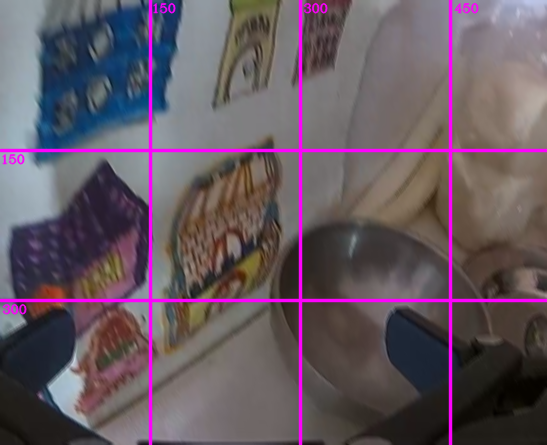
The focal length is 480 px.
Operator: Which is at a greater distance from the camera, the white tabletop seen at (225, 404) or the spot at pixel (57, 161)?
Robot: the white tabletop seen at (225, 404)
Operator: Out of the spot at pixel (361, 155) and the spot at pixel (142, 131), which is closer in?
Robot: the spot at pixel (142, 131)
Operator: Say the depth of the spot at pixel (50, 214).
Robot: about 14.0 cm
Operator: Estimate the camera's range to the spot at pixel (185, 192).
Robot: about 19.0 cm
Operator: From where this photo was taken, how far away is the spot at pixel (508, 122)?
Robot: about 29.7 cm
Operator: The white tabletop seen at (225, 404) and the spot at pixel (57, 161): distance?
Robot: about 15.2 cm
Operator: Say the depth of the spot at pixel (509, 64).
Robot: about 30.6 cm
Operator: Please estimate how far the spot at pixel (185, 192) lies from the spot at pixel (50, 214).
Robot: about 6.2 cm
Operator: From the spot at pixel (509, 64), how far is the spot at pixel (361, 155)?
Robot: about 13.3 cm
